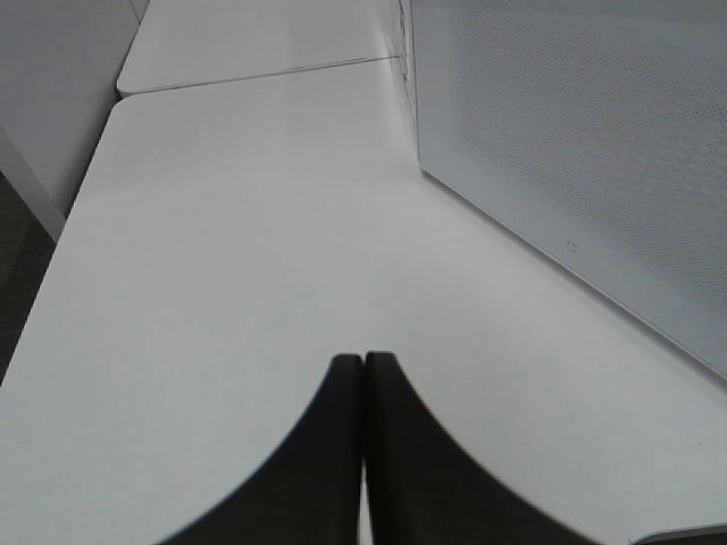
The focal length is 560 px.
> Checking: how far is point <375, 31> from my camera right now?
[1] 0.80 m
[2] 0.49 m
1
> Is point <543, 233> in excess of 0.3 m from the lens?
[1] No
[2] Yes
2
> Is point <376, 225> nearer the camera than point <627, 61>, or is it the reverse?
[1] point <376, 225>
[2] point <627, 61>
2
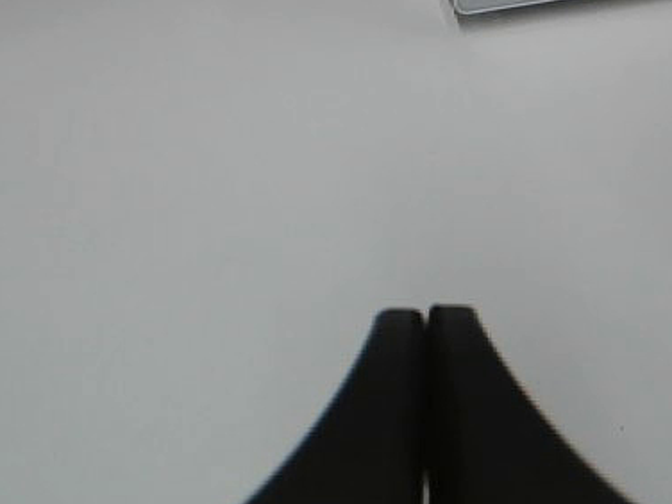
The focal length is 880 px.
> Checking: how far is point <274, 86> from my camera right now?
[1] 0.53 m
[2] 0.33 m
1
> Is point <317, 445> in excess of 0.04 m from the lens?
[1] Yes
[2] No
1
